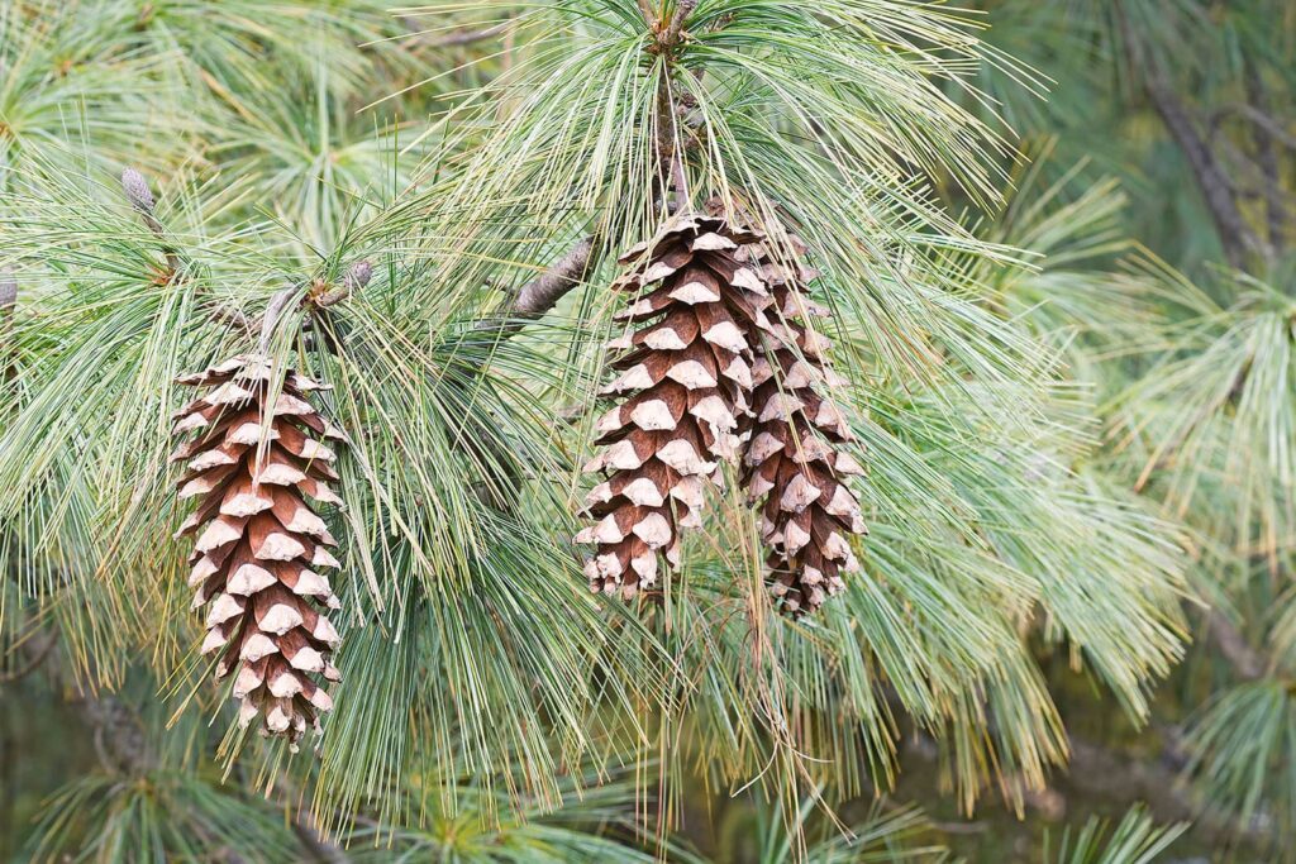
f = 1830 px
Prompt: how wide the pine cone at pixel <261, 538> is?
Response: Approximately 57 mm.

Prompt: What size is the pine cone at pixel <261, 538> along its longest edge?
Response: Approximately 148 mm.

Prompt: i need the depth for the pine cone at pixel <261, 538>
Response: Approximately 701 mm.

